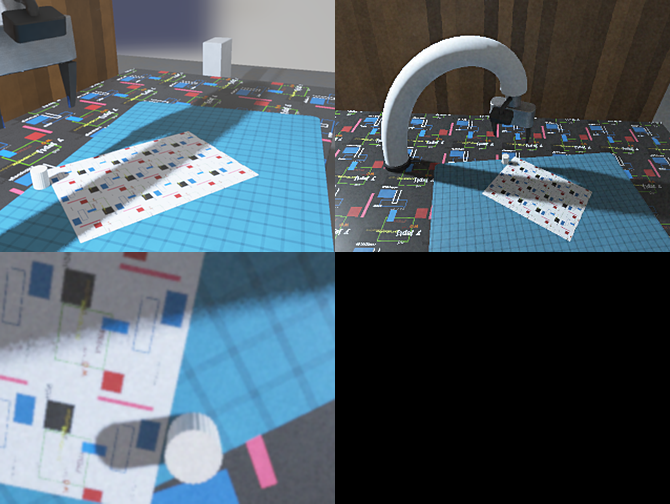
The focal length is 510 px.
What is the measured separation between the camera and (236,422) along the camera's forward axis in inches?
9.89

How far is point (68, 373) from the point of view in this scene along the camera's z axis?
24.9 cm

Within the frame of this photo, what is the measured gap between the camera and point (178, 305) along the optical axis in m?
0.24

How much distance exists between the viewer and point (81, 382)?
0.25 meters

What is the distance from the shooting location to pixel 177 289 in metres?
0.24

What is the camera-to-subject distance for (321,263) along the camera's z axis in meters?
0.24
